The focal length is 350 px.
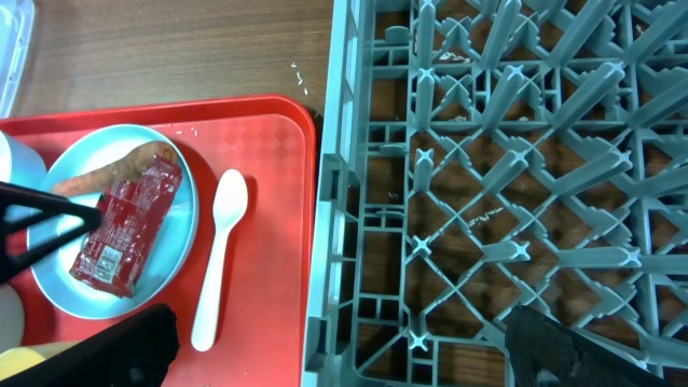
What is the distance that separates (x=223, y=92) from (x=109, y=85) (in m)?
0.144

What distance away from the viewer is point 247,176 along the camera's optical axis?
328 mm

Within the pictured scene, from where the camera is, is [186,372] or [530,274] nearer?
[530,274]

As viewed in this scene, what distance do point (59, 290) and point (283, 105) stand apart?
0.274 m

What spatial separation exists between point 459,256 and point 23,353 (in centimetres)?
32.4

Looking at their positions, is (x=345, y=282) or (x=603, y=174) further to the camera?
(x=345, y=282)

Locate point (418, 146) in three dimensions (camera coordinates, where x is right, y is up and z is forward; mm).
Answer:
(63, 40, 297)

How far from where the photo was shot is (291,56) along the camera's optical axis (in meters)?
0.348

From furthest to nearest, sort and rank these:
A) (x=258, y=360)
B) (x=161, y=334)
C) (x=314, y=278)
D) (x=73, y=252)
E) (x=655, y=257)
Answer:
(x=73, y=252) > (x=258, y=360) > (x=655, y=257) > (x=314, y=278) > (x=161, y=334)

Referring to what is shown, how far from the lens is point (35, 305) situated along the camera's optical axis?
344 mm

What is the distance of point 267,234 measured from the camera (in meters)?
0.313

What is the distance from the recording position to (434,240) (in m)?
0.284

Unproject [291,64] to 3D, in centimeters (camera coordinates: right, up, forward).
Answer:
(-5.2, 12.8, 34.6)

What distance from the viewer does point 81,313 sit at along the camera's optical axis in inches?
12.38

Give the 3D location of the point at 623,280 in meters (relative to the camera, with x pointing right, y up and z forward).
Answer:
(0.199, -0.062, 0.248)

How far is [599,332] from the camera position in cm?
24.8

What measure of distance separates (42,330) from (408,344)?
0.353 m

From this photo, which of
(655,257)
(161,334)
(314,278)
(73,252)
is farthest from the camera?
(73,252)

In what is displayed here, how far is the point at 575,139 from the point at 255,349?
0.308 metres

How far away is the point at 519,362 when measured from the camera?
8.9cm

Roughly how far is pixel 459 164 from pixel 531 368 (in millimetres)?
224

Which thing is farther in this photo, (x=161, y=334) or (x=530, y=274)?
(x=530, y=274)

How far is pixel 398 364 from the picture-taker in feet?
0.870
